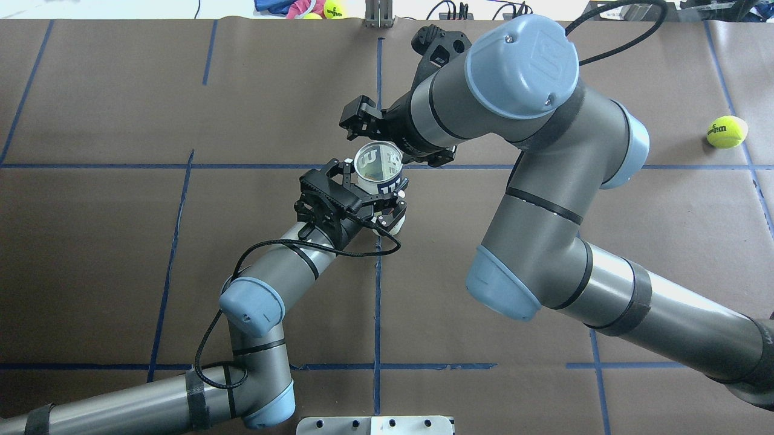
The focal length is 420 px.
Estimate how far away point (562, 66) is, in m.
0.32
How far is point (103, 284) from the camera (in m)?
0.80
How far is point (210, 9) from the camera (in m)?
1.19
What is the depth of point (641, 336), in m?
0.41
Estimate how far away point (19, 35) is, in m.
1.02
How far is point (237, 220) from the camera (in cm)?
85.4
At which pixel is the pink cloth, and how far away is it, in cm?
(299, 7), 116.3 cm
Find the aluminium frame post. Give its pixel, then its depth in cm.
(378, 13), 99.2 cm
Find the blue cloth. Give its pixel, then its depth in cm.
(279, 8), 117.1 cm
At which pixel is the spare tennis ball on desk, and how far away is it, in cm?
(332, 9), 112.6 cm
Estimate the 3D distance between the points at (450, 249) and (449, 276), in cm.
5.3
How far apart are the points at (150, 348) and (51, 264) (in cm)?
27.4
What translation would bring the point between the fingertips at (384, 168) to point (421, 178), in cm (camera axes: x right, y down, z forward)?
7.4, -0.1, 19.3
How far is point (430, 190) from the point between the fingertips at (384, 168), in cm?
20.8
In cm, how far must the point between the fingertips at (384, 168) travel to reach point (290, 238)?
21.5
